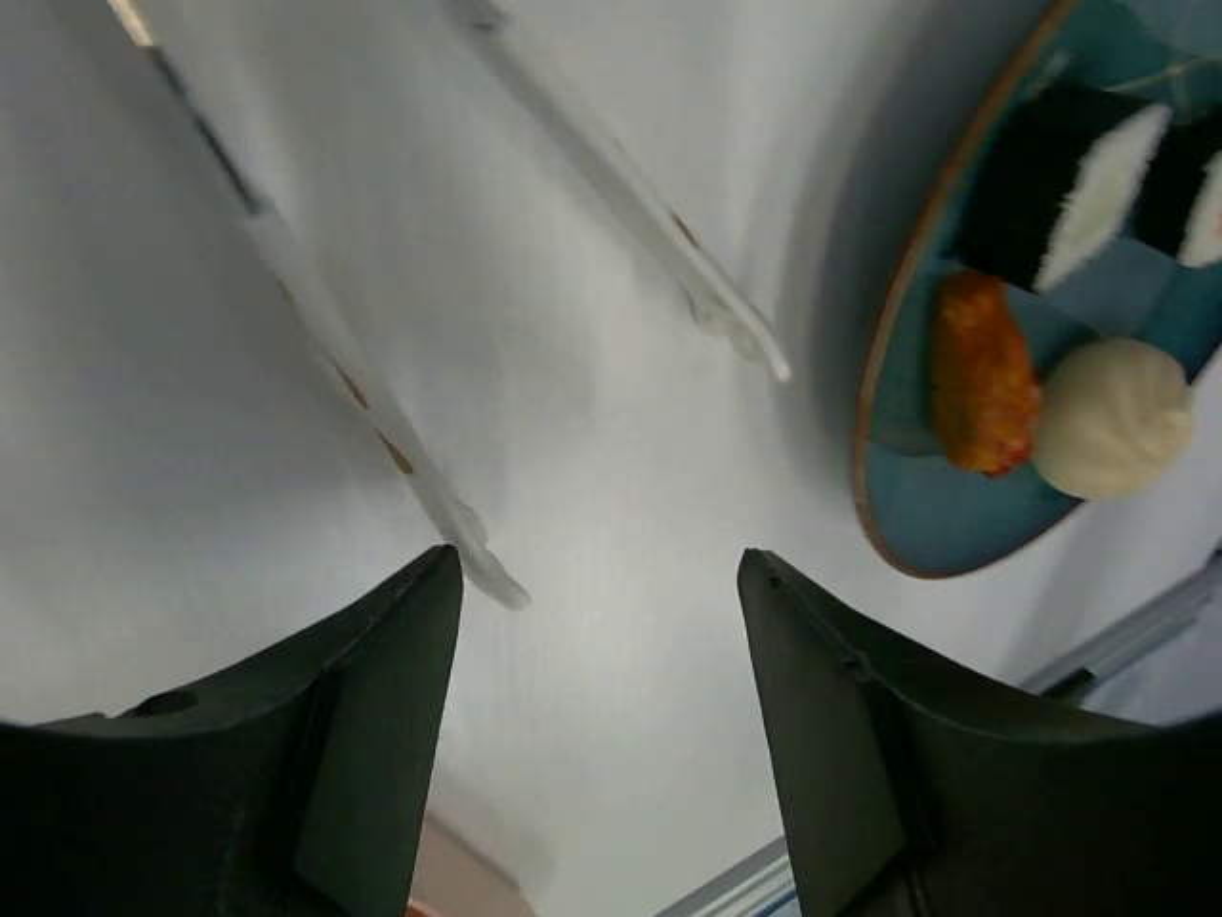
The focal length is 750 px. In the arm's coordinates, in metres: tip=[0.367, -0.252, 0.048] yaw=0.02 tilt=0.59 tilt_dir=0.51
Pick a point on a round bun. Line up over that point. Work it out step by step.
Round bun: pixel (1114, 428)
Going straight down, the gripper lands at: (521, 465)
Offset right in the image ≈ 0.199 m
Offset up in the image ≈ -0.029 m, after correcting for the viewing angle (in raw pixels, the point is above the landing spot)
Image right, in the arm's axes = (cos(yaw), sin(yaw)) = (cos(0.02), sin(0.02)) = (1.000, 0.020)
Image up, in the arm's axes = (-sin(yaw), cos(yaw)) = (-0.020, 1.000)
Move = offset right × image right + offset up × image up = 0.199 × (1.000, 0.020) + (-0.029) × (-0.020, 1.000) = (0.200, -0.025) m
New position = tip + move = (0.367, -0.252) + (0.200, -0.025) = (0.567, -0.277) m
Distance to move = √(0.200² + (-0.025)²) = 0.202 m
Already lined up (within 0.02 m)? 0.202 ≥ 0.02, so no
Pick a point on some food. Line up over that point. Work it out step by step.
Food: pixel (982, 377)
Going straight down, the gripper lands at: (521, 465)
Offset right in the image ≈ 0.122 m
Offset up in the image ≈ 0.008 m
Image right, in the arm's axes = (cos(yaw), sin(yaw)) = (cos(0.02), sin(0.02)) = (1.000, 0.020)
Image up, in the arm's axes = (-sin(yaw), cos(yaw)) = (-0.020, 1.000)
Move = offset right × image right + offset up × image up = 0.122 × (1.000, 0.020) + 0.008 × (-0.020, 1.000) = (0.122, 0.010) m
New position = tip + move = (0.367, -0.252) + (0.122, 0.010) = (0.489, -0.242) m
Distance to move = √(0.122² + 0.010²) = 0.122 m
Already lined up (within 0.02 m)? 0.122 ≥ 0.02, so no
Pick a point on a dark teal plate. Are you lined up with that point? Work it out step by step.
Dark teal plate: pixel (940, 520)
Going straight down, the gripper lands at: (521, 465)
Offset right in the image ≈ 0.146 m
Offset up in the image ≈ -0.060 m
Image right, in the arm's axes = (cos(yaw), sin(yaw)) = (cos(0.02), sin(0.02)) = (1.000, 0.020)
Image up, in the arm's axes = (-sin(yaw), cos(yaw)) = (-0.020, 1.000)
Move = offset right × image right + offset up × image up = 0.146 × (1.000, 0.020) + (-0.060) × (-0.020, 1.000) = (0.147, -0.057) m
New position = tip + move = (0.367, -0.252) + (0.147, -0.057) = (0.514, -0.309) m
Distance to move = √(0.147² + (-0.057)²) = 0.158 m
Lined up (within 0.02 m)? 0.158 ≥ 0.02, so no
